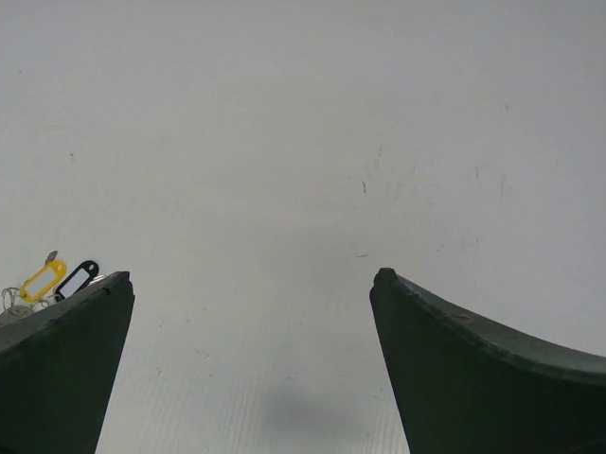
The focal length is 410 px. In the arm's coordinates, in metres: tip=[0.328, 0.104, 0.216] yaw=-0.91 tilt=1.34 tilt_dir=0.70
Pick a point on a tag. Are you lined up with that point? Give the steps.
Tag: pixel (43, 280)
Where the gripper would land if lowered vertically: (299, 361)
Error right in the picture ~ -0.245 m
Error up in the picture ~ 0.081 m
Picture right, in the arm's axes = (cos(yaw), sin(yaw)) = (cos(-0.91), sin(-0.91)) = (0.614, -0.790)
Picture up, in the arm's axes = (-sin(yaw), cos(yaw)) = (0.790, 0.614)
Move = error right * picture right + error up * picture up = -0.245 * (0.614, -0.790) + 0.081 * (0.790, 0.614) = (-0.086, 0.243) m
New position = tip + move = (0.328, 0.104) + (-0.086, 0.243) = (0.242, 0.347) m
Length of the move = sqrt((-0.086)**2 + 0.243**2) = 0.258 m
Lined up (within 0.02 m)? 0.258 >= 0.02, so no
